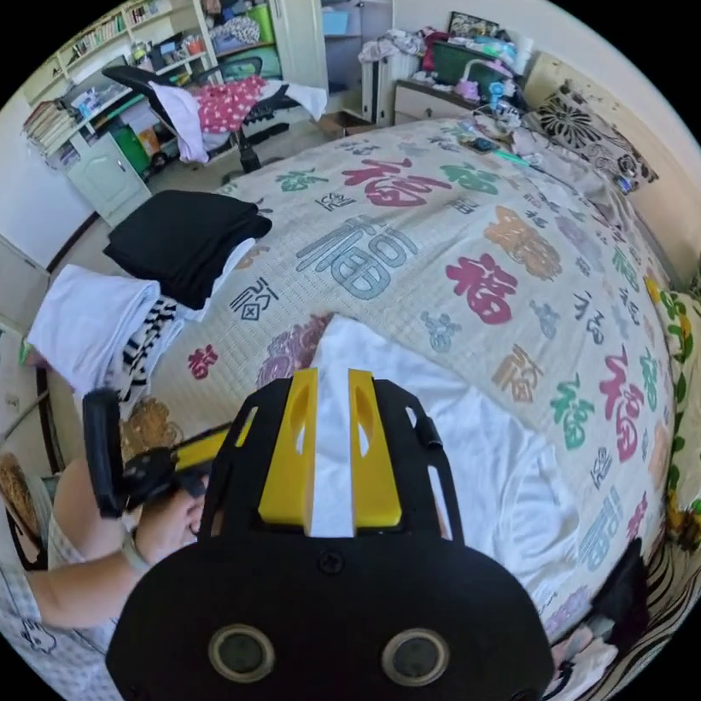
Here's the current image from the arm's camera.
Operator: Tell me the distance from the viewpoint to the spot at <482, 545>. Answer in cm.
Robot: Approximately 19.7 cm
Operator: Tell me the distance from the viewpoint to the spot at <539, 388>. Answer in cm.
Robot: Approximately 26.2 cm
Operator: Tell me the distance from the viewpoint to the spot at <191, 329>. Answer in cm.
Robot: Approximately 28.8 cm
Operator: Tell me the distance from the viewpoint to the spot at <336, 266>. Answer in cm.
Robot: Approximately 31.8 cm
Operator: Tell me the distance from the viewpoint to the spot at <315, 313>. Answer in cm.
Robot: Approximately 29.4 cm
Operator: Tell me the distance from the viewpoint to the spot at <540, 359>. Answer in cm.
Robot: Approximately 27.9 cm
